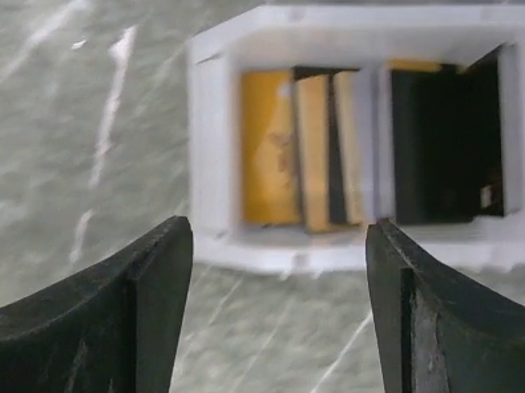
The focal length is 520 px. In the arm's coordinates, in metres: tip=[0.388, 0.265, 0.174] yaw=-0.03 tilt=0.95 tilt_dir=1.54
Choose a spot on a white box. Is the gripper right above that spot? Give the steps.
White box: at (383, 17)
Going straight down, the gripper lands at: (293, 214)
Error right in the image ~ 0.042 m
Error up in the image ~ 0.092 m
Image right, in the arm's axes = (cos(yaw), sin(yaw)) = (cos(-0.03), sin(-0.03)) = (1.000, -0.030)
Image up, in the arm's axes = (-sin(yaw), cos(yaw)) = (0.030, 1.000)
Move = error right * image right + error up * image up = 0.042 * (1.000, -0.030) + 0.092 * (0.030, 1.000) = (0.045, 0.091) m
New position = tip + move = (0.388, 0.265) + (0.045, 0.091) = (0.433, 0.356) m
Length of the move = sqrt(0.045**2 + 0.091**2) = 0.102 m
Lined up (within 0.02 m)? 0.102 >= 0.02, so no
